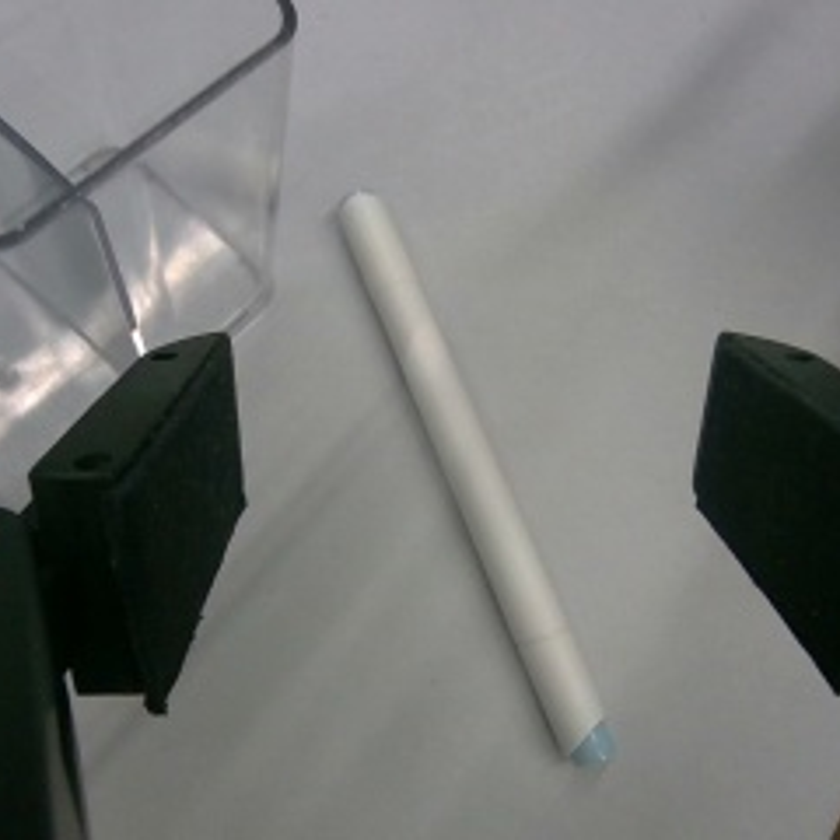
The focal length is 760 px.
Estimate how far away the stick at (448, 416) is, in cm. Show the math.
Physical size ≈ 14.9 cm
Edges: (355, 193), (595, 765)
Size in pixels = √((595 − 355)² + (765 − 193)²) = 620 px
Distance = focal length × physical size ÷ size in pixels = 760 × 14.9 ÷ 620 = 18.3 cm
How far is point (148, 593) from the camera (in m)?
0.078
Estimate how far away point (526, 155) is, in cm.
22.4
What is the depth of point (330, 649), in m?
0.172
